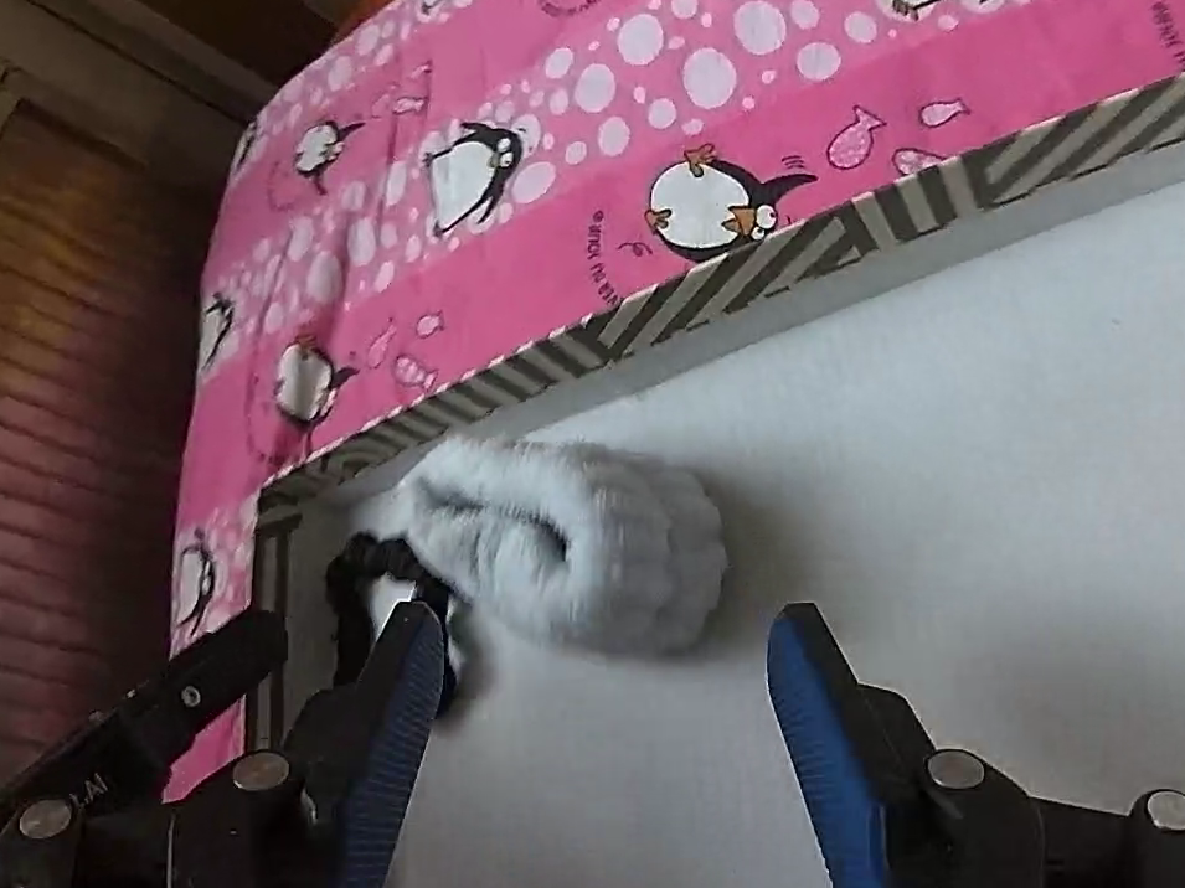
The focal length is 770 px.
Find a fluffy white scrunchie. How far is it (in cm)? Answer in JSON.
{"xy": [588, 547], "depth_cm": 15.0}
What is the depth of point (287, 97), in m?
0.40
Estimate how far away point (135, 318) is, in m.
0.50
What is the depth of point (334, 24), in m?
0.66
